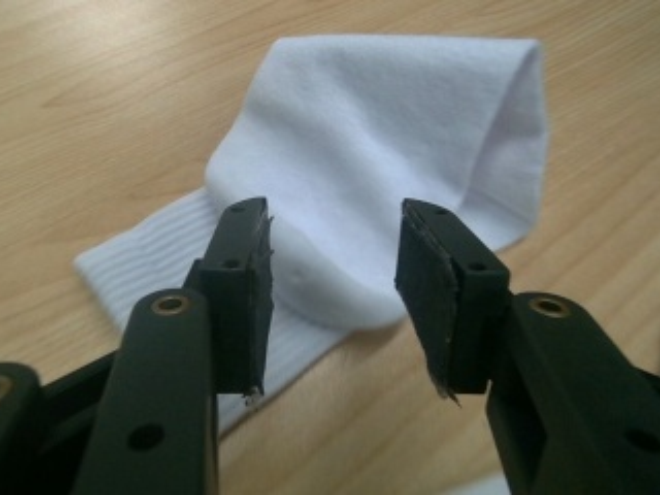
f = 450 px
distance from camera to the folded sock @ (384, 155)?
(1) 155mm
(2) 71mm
1
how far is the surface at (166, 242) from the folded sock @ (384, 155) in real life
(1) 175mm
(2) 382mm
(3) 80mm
3
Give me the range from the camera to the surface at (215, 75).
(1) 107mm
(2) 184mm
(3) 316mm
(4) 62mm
2
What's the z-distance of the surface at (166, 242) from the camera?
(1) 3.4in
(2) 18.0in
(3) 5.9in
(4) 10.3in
3
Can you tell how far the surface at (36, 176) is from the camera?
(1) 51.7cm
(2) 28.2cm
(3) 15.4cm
3
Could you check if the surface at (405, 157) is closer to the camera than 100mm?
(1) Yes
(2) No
2
